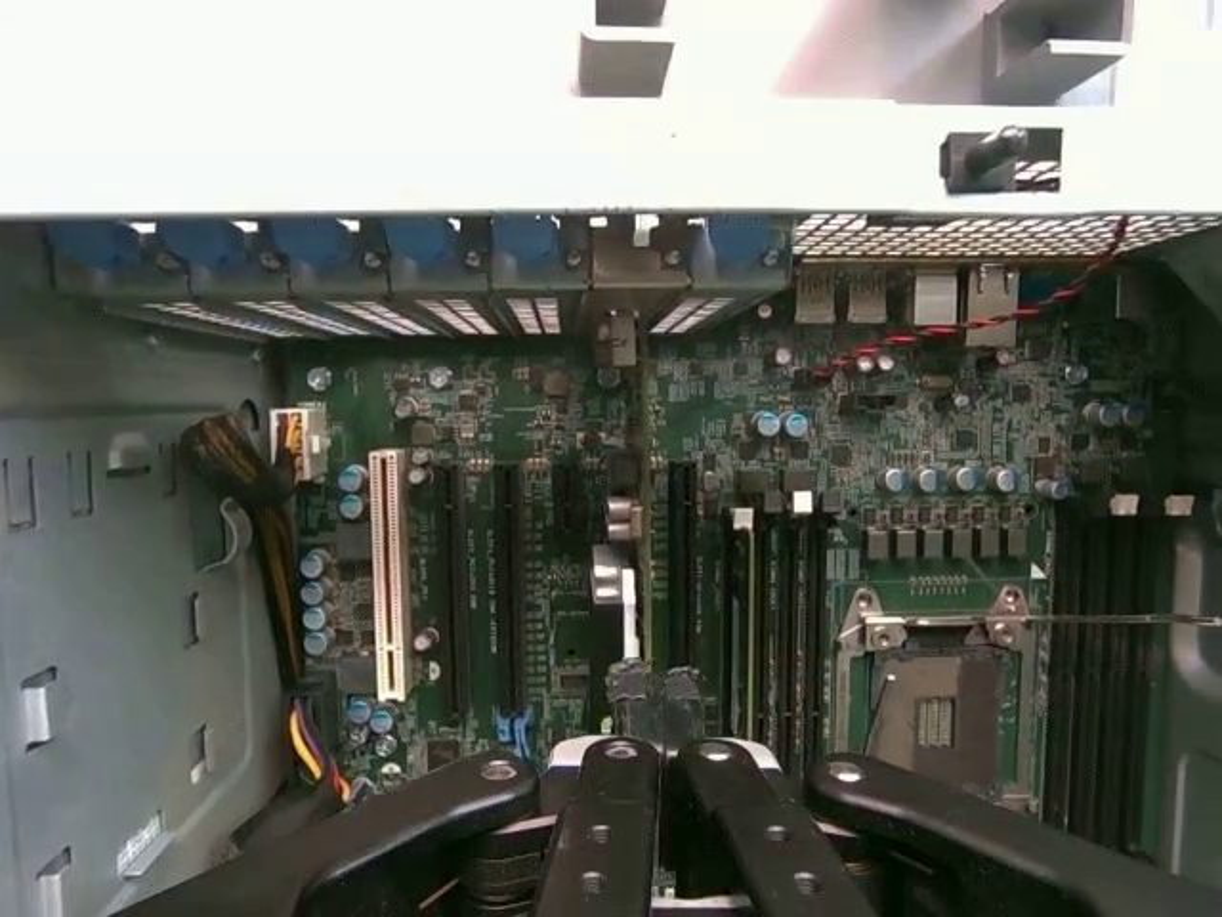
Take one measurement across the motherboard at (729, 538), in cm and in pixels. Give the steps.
Actual size ≈ 27.7 cm
Opposite edges: (299, 531), (1057, 545)
Apparent size = √((1057 − 299)² + (545 − 531)²) = 758 px
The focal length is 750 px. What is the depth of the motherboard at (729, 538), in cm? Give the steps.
Depth = focal length × actual size ÷ apparent size = 750 × 27.7 ÷ 758 = 27.4 cm
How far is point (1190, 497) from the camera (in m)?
0.259
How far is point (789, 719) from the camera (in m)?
0.276
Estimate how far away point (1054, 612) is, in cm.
27.9
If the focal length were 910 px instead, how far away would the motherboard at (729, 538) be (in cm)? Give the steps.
Depth = focal length × actual size ÷ apparent size = 910 × 27.7 ÷ 758 = 33.3 cm
